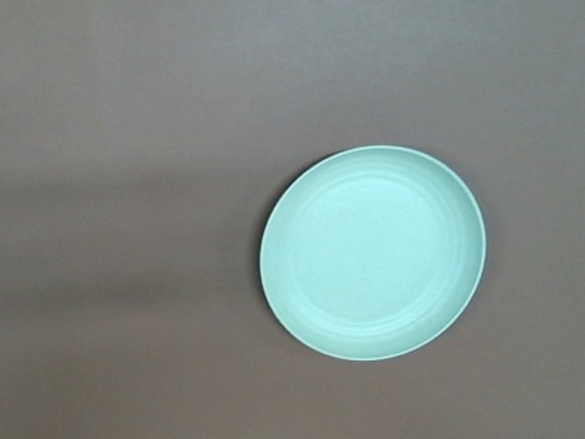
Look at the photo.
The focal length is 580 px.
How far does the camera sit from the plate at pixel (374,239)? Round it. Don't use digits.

Fifty-nine centimetres.

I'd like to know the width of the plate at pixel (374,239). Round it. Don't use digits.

Twenty-three centimetres.

